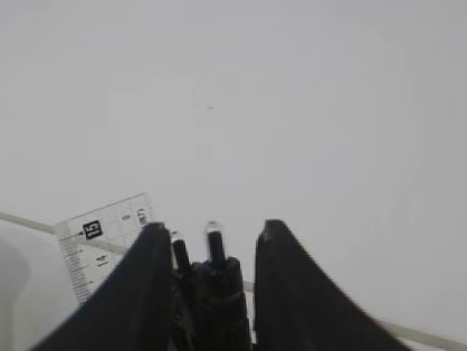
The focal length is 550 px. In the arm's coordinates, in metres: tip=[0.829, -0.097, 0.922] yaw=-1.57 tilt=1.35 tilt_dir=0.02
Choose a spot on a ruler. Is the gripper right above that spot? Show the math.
Ruler: at (104, 243)
Where the gripper would land: below the image
Gap right in the image ≈ -0.036 m
Gap up in the image ≈ 0.035 m
Image right, in the arm's axes = (cos(yaw), sin(yaw)) = (cos(-1.57), sin(-1.57)) = (0.001, -1.000)
Image up, in the arm's axes = (-sin(yaw), cos(yaw)) = (1.000, 0.001)
Move = gap right × image right + gap up × image up = -0.036 × (0.001, -1.000) + 0.035 × (1.000, 0.001) = (0.035, 0.036) m
New position = tip + move = (0.829, -0.097) + (0.035, 0.036) = (0.864, -0.061) m
Length of the move = √(0.035² + 0.036²) = 0.050 m
Lined up (within 0.02 m)? 0.050 ≥ 0.02, so no
